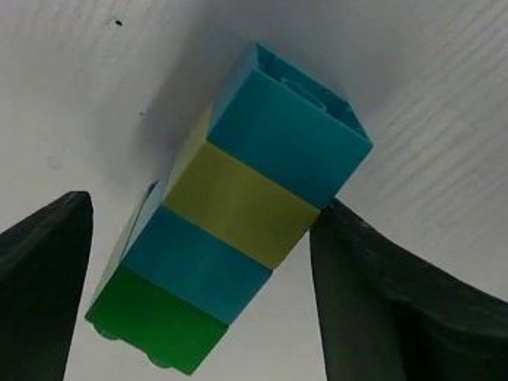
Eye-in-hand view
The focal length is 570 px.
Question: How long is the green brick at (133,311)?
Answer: 3.1 cm

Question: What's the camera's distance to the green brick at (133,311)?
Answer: 14.0 cm

